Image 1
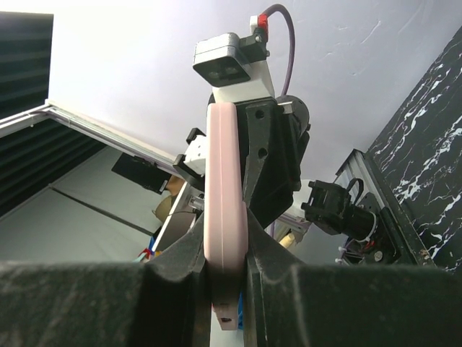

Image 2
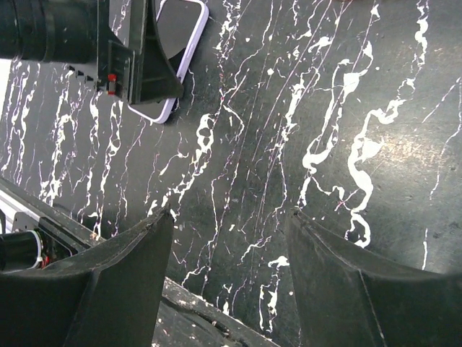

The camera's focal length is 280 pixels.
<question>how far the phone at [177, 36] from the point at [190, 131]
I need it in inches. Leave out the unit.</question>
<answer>4.8</answer>
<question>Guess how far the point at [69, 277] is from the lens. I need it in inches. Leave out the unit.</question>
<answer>2.4</answer>
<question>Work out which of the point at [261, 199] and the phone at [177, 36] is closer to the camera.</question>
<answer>point at [261, 199]</answer>
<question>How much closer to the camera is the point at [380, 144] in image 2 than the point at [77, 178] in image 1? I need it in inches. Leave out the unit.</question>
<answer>124.2</answer>
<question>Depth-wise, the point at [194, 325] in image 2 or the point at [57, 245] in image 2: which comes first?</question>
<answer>point at [194, 325] in image 2</answer>
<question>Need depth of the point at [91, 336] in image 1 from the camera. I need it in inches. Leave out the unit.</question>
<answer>1.1</answer>
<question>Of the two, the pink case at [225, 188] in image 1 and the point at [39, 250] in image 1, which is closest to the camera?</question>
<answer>pink case at [225, 188] in image 1</answer>
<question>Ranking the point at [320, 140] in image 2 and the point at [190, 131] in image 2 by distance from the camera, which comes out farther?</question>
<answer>point at [190, 131] in image 2</answer>
